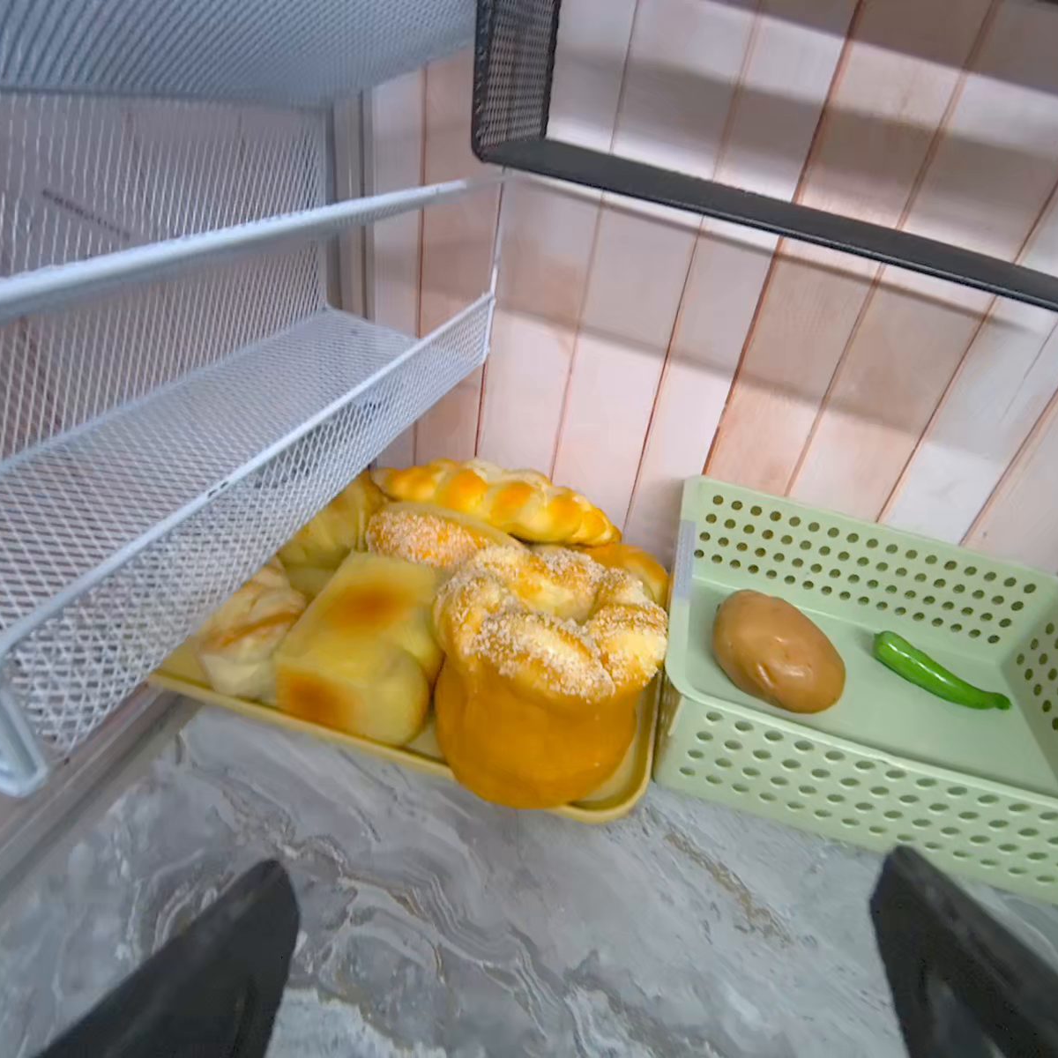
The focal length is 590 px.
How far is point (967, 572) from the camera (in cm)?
44.4
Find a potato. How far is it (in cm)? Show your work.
Pixel: (779, 659)
Endpoints: (714, 625), (844, 680)
Apparent size = sqrt((844 - 714)**2 + (680 - 625)**2) = 141 px
True size ~ 8.5 cm
Distance from the camera = focal length * true size / apparent size = 590 * 8.5 / 141 = 35.6 cm
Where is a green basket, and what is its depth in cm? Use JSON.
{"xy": [1015, 795], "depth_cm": 27.3}
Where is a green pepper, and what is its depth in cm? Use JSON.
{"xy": [909, 663], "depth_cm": 42.5}
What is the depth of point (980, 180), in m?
0.346
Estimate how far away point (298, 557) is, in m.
0.395
